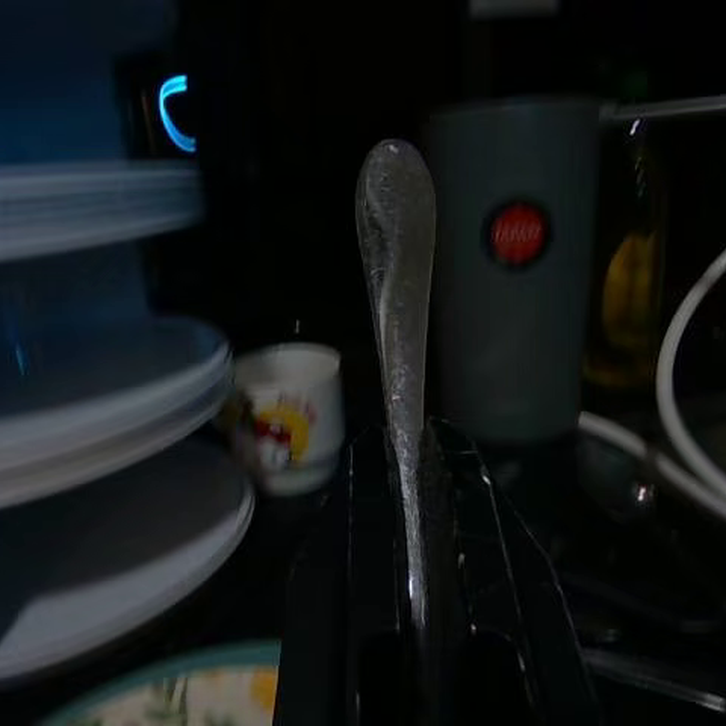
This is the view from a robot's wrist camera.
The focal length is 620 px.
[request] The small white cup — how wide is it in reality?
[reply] Side to side, the width of the small white cup is about 2.4 in.
